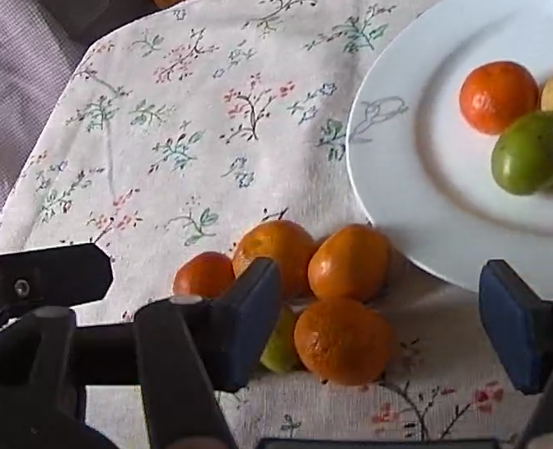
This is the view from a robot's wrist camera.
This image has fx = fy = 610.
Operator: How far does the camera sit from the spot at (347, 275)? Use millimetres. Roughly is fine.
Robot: 219 millimetres.
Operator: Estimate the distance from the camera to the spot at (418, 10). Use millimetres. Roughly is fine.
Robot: 337 millimetres.
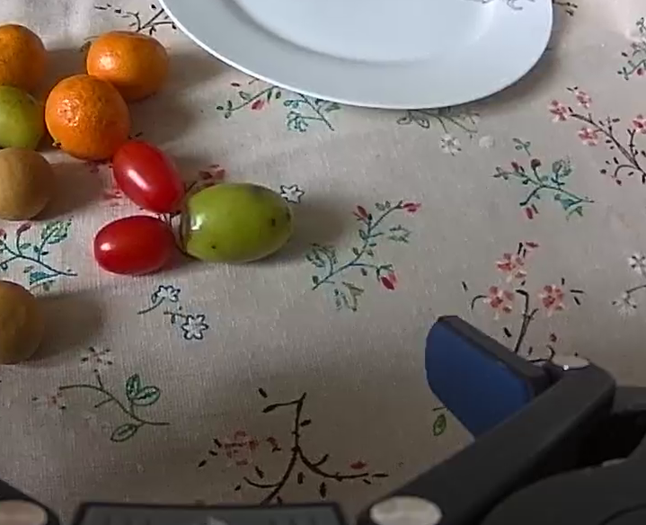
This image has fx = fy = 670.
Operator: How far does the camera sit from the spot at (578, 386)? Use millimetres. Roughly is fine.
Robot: 89 millimetres.
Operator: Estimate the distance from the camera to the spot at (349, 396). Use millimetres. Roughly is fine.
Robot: 210 millimetres.
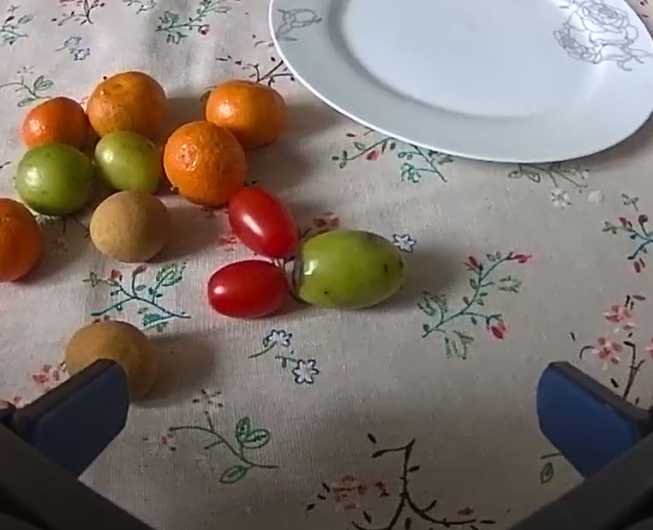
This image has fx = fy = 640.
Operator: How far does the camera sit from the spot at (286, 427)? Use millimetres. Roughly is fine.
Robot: 197 millimetres.
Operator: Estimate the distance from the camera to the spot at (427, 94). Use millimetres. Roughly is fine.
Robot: 283 millimetres.
